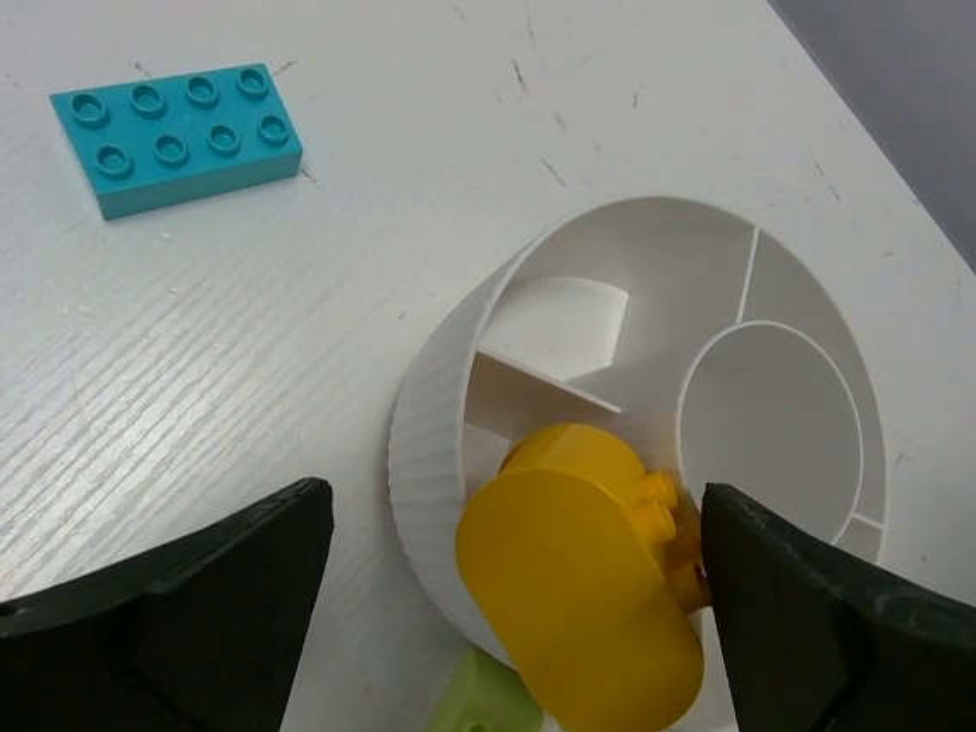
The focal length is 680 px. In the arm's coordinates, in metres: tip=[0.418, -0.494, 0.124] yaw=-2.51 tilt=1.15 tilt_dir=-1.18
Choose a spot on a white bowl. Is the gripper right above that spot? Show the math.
White bowl: pixel (437, 430)
Going straight down, the gripper lands at: (512, 494)
Error right in the picture ≈ -0.013 m
Error up in the picture ≈ 0.017 m
Picture right, in the arm's axes = (cos(yaw), sin(yaw)) = (cos(-2.51), sin(-2.51)) = (-0.807, -0.590)
Picture up, in the arm's axes = (-sin(yaw), cos(yaw)) = (0.590, -0.807)
Move = error right × picture right + error up × picture up = -0.013 × (-0.807, -0.590) + 0.017 × (0.590, -0.807) = (0.021, -0.006) m
Goal = tip + move = (0.418, -0.494) + (0.021, -0.006) = (0.439, -0.500) m
Distance to move = √(0.021² + (-0.006)²) = 0.022 m
Lined up (within 0.02 m)? 0.022 ≥ 0.02, so no
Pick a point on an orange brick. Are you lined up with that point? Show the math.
Orange brick: pixel (576, 585)
Going straight down, the gripper lands at: (512, 494)
Error right in the picture ≈ 0.004 m
Error up in the picture ≈ -0.019 m
Picture right, in the arm's axes = (cos(yaw), sin(yaw)) = (cos(-2.51), sin(-2.51)) = (-0.807, -0.590)
Picture up, in the arm's axes = (-sin(yaw), cos(yaw)) = (0.590, -0.807)
Move = error right × picture right + error up × picture up = 0.004 × (-0.807, -0.590) + (-0.019) × (0.590, -0.807) = (-0.014, 0.013) m
Goal = tip + move = (0.418, -0.494) + (-0.014, 0.013) = (0.404, -0.481) m
Distance to move = √((-0.014)² + 0.013²) = 0.019 m
Lined up (within 0.02 m)? 0.019 < 0.02, so yes
